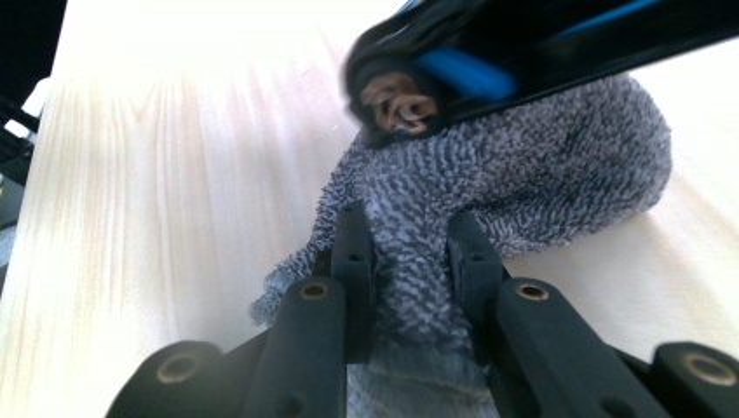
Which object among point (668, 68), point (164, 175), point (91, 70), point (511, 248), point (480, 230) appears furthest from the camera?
point (91, 70)

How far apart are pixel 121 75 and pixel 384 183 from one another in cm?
25.7

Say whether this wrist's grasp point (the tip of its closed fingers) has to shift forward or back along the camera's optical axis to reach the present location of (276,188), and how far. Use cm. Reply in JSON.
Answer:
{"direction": "forward", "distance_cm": 6.7}

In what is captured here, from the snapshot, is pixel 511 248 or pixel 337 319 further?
pixel 511 248

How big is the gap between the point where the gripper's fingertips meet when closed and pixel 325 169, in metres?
0.077

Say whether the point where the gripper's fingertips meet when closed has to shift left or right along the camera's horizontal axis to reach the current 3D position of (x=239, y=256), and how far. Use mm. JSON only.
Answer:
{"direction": "left", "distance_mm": 65}

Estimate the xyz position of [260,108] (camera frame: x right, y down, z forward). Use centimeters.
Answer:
(-6.0, -5.6, 21.1)

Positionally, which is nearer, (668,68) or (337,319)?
(337,319)

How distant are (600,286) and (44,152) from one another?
306 mm

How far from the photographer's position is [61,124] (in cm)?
24.5

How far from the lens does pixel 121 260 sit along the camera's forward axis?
17.8 centimetres

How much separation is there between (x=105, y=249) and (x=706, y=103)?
0.912ft

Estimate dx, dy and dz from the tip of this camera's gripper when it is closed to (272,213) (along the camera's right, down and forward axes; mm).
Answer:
(-53, -4, 61)

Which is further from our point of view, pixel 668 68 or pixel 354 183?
pixel 668 68

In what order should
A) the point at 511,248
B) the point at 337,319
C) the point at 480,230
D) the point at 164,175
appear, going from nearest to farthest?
1. the point at 337,319
2. the point at 480,230
3. the point at 511,248
4. the point at 164,175

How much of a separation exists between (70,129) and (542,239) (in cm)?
28.1

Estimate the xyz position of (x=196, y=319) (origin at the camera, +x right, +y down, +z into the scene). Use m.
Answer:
(-0.071, 0.045, 0.154)

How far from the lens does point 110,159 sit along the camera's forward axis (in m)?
0.217

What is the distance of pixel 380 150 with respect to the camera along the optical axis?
9.6 cm

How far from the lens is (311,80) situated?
0.702 ft

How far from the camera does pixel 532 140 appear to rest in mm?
91

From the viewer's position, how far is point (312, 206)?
17.0cm

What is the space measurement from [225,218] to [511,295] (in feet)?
0.471

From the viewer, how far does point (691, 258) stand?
0.128m

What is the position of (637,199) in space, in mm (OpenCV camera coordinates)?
(69, -2, 97)

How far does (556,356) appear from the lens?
53 mm

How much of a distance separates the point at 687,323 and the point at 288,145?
0.569ft
